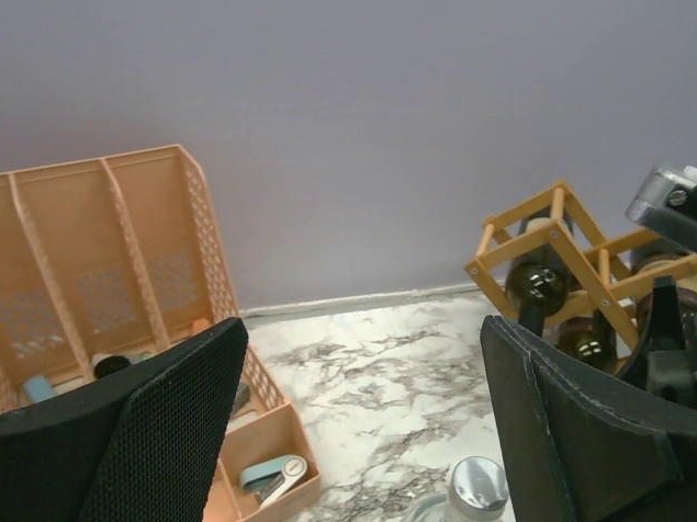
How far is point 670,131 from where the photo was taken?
2.357ft

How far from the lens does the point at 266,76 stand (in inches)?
22.09

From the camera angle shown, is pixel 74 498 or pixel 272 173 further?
pixel 272 173

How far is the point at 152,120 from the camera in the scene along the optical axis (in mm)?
565

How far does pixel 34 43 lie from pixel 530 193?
2.151 feet

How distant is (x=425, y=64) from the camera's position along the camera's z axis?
0.59 m

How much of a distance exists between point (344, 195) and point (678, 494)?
2.064ft

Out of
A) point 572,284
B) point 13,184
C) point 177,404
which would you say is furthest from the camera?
point 572,284

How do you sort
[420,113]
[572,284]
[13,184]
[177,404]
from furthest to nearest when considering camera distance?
[420,113] > [572,284] > [13,184] > [177,404]

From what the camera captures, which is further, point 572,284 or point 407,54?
point 407,54

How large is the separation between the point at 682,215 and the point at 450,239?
58.3 cm

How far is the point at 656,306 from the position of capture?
22.4 centimetres

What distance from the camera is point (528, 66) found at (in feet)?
2.01

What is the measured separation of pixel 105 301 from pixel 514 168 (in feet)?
1.92

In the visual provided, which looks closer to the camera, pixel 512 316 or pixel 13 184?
pixel 13 184

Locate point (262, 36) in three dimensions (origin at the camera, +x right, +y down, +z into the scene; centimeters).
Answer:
(-9.4, -24.9, 53.6)

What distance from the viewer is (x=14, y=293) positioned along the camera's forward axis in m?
0.54

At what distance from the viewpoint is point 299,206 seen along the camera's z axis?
0.66m

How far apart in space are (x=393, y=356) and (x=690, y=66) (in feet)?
2.00

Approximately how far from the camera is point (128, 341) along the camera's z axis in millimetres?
646

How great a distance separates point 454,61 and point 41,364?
0.63m

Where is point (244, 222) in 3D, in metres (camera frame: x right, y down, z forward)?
(-0.140, -0.053, 0.661)

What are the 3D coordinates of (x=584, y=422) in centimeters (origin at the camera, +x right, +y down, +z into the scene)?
(3.9, 2.7, 7.4)
